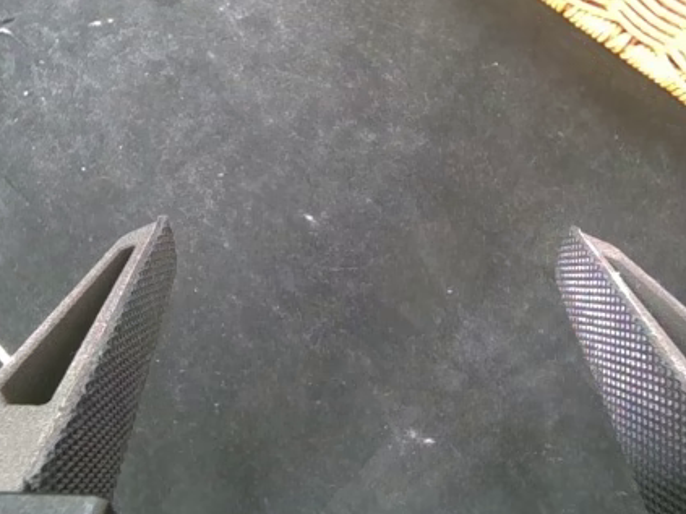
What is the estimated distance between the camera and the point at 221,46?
0.234 meters

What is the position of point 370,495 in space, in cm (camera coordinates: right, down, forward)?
(1.0, 8.9, 19.5)

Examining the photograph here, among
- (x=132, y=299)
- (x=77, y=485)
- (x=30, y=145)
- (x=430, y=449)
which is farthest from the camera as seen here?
(x=30, y=145)

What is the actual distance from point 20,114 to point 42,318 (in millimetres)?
92

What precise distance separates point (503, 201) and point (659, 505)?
14.5 centimetres

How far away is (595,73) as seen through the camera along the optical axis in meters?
0.233

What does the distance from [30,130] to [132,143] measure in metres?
0.047

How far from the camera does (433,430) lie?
0.657 feet

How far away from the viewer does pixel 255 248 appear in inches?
8.47

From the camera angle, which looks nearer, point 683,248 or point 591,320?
point 591,320

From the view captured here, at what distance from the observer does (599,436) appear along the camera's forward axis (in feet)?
0.658

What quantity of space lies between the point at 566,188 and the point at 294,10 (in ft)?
0.467

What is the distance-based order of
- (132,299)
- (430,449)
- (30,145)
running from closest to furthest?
1. (132,299)
2. (430,449)
3. (30,145)

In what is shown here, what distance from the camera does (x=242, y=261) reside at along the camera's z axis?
21.4cm

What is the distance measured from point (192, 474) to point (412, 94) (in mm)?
179

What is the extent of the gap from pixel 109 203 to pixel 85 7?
9.6 cm

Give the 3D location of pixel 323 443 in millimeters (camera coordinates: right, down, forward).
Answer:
(-8, 71, 199)

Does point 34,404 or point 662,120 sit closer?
point 34,404

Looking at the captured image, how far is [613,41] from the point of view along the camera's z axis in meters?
0.232

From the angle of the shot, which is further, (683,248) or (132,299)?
(683,248)

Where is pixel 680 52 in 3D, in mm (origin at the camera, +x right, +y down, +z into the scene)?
(135, -82, 215)

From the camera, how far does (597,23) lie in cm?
23.1

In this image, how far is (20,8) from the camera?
0.238 m
